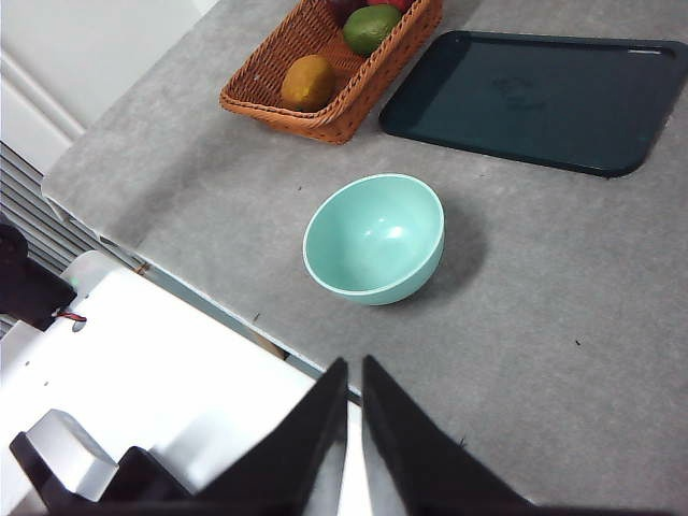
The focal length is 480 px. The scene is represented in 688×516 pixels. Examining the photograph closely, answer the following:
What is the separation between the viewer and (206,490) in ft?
0.231

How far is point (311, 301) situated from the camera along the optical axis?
0.445m

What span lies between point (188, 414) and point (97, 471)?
8.7 centimetres

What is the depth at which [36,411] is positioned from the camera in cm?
49.3

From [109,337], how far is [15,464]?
142 mm

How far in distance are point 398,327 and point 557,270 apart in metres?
0.131

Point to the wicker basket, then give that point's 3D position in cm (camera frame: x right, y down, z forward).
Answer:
(270,90), at (-10.6, -21.4, 62.6)

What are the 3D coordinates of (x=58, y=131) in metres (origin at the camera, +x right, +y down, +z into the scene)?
(-0.842, -0.358, 1.395)

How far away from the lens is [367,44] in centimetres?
56.9

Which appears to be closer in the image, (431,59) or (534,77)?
(534,77)

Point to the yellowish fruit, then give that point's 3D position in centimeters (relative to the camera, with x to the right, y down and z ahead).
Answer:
(309,81), at (-4.9, -19.8, 54.7)

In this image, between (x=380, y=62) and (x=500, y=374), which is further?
(x=380, y=62)

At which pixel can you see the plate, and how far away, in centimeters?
[538, 97], 47.4 centimeters

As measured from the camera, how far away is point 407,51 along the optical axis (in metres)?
0.568

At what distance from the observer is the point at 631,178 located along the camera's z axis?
394mm

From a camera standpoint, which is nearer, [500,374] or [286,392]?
[500,374]

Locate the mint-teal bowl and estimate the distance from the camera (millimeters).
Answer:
(375, 240), 456 millimeters

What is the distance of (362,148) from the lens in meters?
0.536

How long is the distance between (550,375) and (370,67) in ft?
1.137

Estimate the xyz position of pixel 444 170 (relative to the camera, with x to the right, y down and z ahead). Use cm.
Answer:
(9.0, -8.4, 47.4)

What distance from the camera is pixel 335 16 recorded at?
2.077 feet
